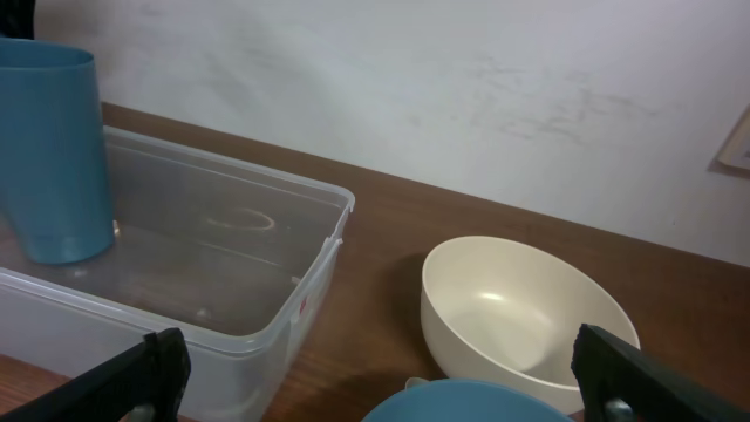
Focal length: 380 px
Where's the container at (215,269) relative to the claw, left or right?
left
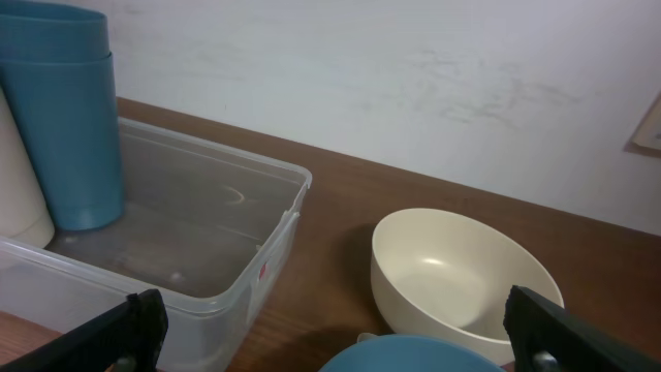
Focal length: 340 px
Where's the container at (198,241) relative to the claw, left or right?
left
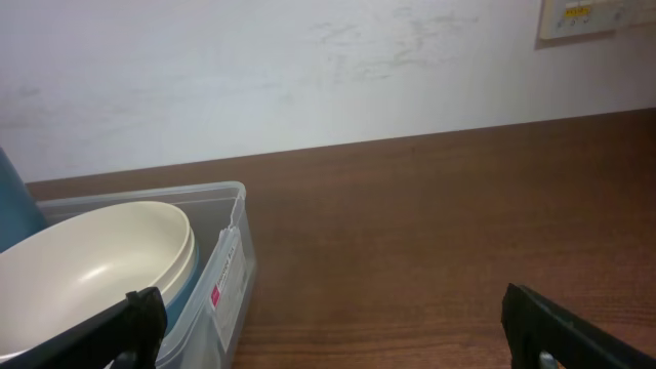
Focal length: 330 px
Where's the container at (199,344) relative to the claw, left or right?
left
